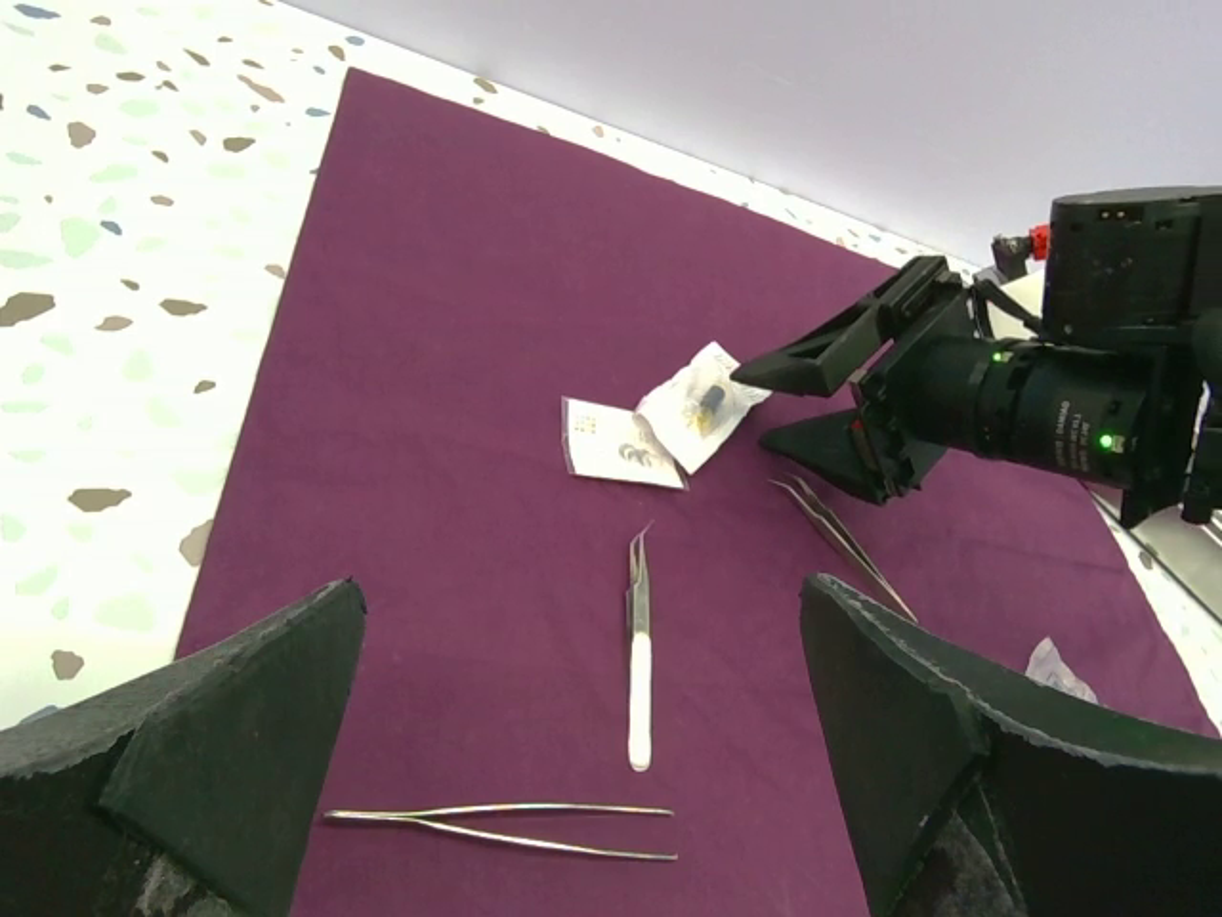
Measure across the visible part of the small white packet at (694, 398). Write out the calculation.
Real size ~ 4.9 cm
Opposite edges: (673, 377), (729, 434)
Size in pixels = sqrt((729 - 673)**2 + (434 - 377)**2) = 80 px
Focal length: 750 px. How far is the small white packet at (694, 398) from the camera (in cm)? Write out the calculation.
Distance = focal length * real size / size in pixels = 750 * 4.9 / 80 = 45.9 cm
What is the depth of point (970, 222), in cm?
73.4
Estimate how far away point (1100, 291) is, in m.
0.287
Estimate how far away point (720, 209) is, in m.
0.604
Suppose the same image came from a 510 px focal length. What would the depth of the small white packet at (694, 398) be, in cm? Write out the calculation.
Distance = focal length * real size / size in pixels = 510 * 4.9 / 80 = 31.2 cm
